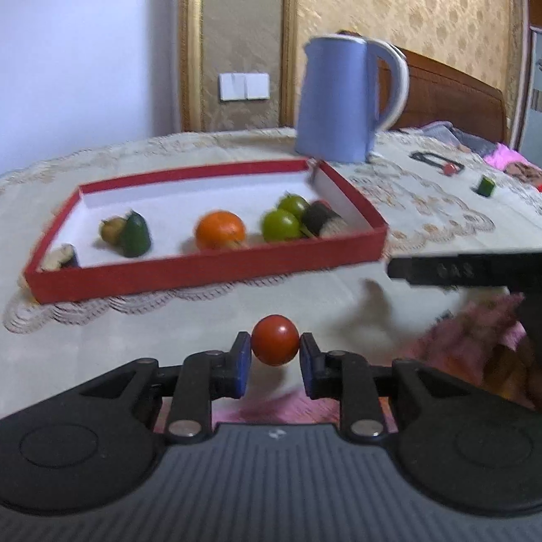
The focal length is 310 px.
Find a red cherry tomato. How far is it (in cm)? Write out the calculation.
Location: (274, 337)
Edge pixels: (275, 314), (275, 365)
Span in pixels = 365 - 314 = 51 px
Real span ≈ 2.4 cm
Distance = focal length * real span / span in pixels = 310 * 2.4 / 51 = 14.6 cm
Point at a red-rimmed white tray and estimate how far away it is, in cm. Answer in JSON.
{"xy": [172, 198], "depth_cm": 35.4}
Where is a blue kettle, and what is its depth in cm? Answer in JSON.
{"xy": [339, 121], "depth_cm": 47.2}
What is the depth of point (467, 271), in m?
0.14
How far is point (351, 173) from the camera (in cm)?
46.3
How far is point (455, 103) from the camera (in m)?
1.36
